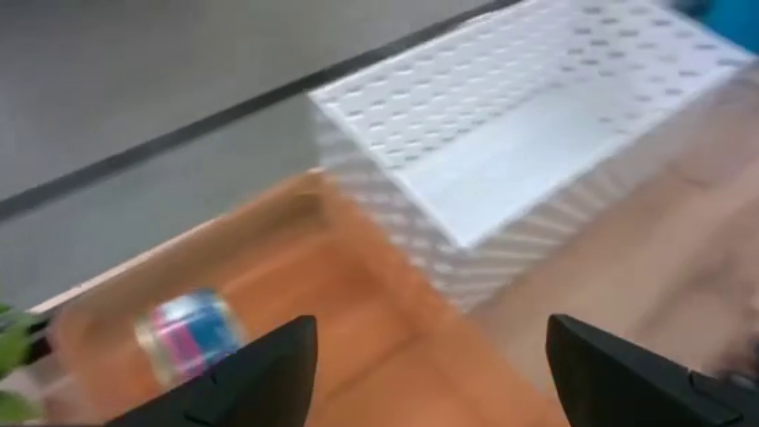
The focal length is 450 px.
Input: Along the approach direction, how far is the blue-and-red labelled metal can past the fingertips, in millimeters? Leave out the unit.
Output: 112
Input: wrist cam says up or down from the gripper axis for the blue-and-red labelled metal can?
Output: down
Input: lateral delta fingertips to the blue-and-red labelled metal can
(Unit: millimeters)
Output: left 120
